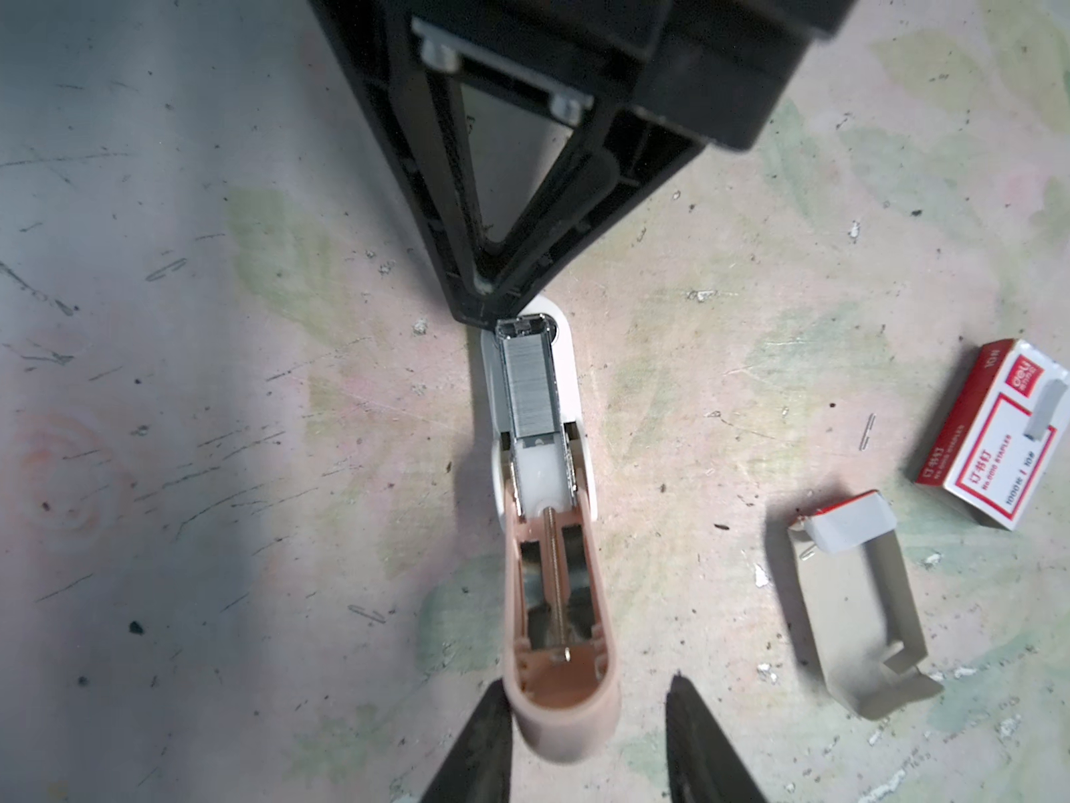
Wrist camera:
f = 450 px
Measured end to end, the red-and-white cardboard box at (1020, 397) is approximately 5.2 cm.
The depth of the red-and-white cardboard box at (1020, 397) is 14.7 cm.
